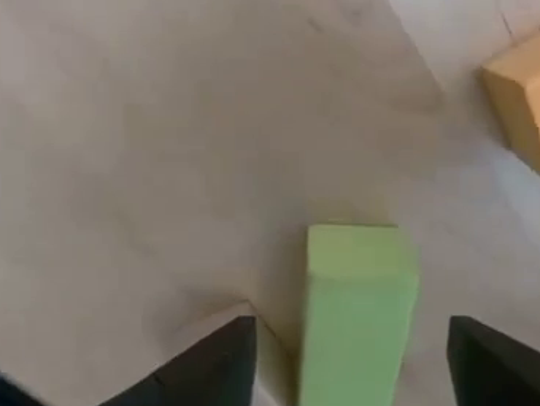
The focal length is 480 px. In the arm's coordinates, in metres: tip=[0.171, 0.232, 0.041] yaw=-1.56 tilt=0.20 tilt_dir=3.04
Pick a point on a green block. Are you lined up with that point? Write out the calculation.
Green block: pixel (361, 256)
Where the gripper would land: (348, 282)
Error right in the image ≈ 0.004 m
Error up in the image ≈ 0.002 m
Image right, in the arm's axes = (cos(yaw), sin(yaw)) = (cos(-1.56), sin(-1.56)) = (0.011, -1.000)
Image up, in the arm's axes = (-sin(yaw), cos(yaw)) = (1.000, 0.011)
Move = error right × image right + error up × image up = 0.004 × (0.011, -1.000) + 0.002 × (1.000, 0.011) = (0.002, -0.004) m
New position = tip + move = (0.171, 0.232) + (0.002, -0.004) = (0.173, 0.228) m
Length of the move = √(0.002² + (-0.004)²) = 0.004 m
Lined up (within 0.02 m)? 0.004 < 0.02, so yes
